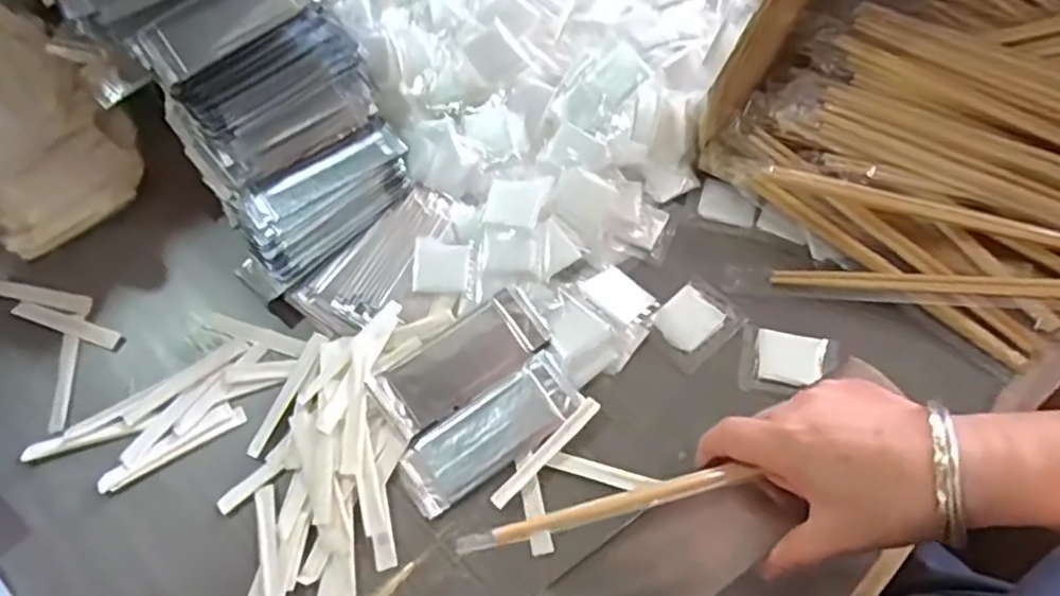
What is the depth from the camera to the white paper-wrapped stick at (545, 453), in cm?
45.6
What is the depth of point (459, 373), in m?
0.478
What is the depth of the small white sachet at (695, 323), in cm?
49.8
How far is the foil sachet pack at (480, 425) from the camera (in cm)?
46.3
